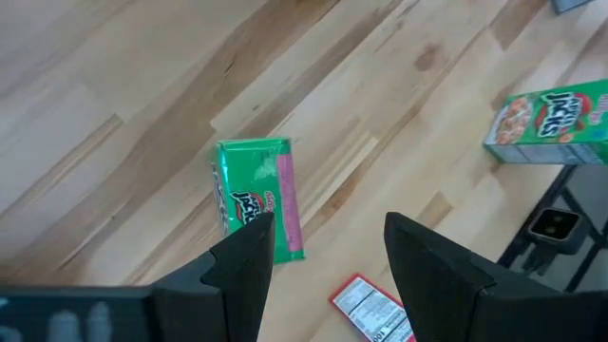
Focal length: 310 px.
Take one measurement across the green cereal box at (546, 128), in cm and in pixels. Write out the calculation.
Actual size: about 8.2 cm
Edge pixels: (546, 90), (546, 162)
Apparent size = 162 - 90 = 72 px
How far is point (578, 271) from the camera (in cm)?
38.6
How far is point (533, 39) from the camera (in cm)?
39.4
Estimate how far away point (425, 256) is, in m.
0.077
